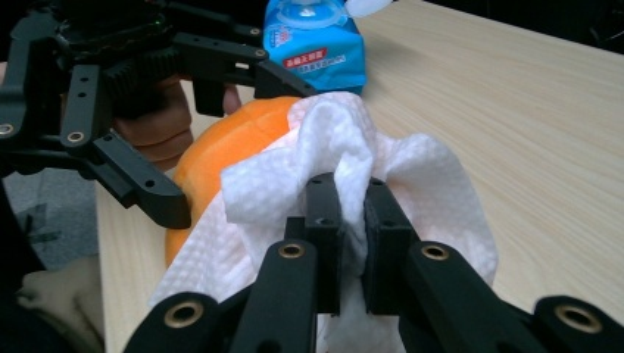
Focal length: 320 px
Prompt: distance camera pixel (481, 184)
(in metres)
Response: 0.257 m.

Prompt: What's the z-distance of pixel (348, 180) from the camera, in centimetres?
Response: 9.3 cm.

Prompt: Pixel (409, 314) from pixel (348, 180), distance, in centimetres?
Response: 3.8 cm.

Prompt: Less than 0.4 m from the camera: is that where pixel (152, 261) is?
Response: Yep.

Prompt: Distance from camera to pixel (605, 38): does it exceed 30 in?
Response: Yep.

